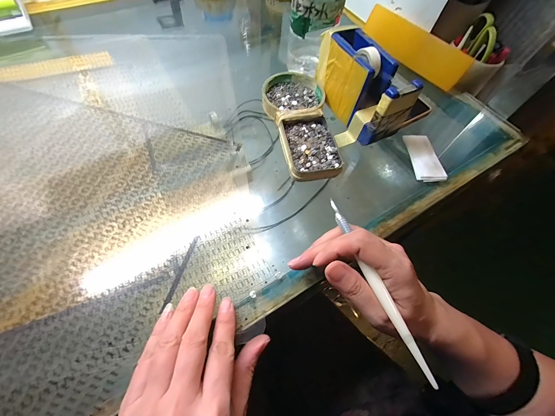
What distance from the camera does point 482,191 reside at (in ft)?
5.115

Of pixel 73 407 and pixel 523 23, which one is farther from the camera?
pixel 523 23

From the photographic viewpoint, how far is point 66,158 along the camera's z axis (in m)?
0.291

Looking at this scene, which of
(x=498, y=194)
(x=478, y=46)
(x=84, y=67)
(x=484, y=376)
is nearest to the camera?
(x=484, y=376)

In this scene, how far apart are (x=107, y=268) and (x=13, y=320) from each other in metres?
0.074

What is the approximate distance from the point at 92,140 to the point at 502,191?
6.207ft

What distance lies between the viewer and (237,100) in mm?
705

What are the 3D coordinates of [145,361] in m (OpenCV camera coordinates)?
(-0.095, 0.110, 0.184)

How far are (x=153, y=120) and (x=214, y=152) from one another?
97 mm

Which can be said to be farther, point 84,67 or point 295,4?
point 84,67

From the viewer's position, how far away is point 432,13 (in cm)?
39.0

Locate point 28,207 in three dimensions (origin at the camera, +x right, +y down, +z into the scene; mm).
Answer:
(-251, 0, 259)

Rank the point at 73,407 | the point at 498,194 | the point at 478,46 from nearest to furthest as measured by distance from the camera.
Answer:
1. the point at 73,407
2. the point at 478,46
3. the point at 498,194

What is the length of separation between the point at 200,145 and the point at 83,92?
7.27 inches

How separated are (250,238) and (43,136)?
28.0 cm

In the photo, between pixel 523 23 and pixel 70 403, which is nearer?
pixel 70 403

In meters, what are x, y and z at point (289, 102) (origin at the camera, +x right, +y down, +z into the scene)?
(0.016, -0.143, 0.348)

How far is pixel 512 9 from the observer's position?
1.304ft

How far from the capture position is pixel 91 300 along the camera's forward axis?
0.715ft

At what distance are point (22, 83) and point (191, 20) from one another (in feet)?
1.118

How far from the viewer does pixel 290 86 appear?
0.367 metres

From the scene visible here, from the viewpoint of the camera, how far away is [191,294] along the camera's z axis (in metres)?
0.222

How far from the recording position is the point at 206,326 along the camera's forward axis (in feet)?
0.643
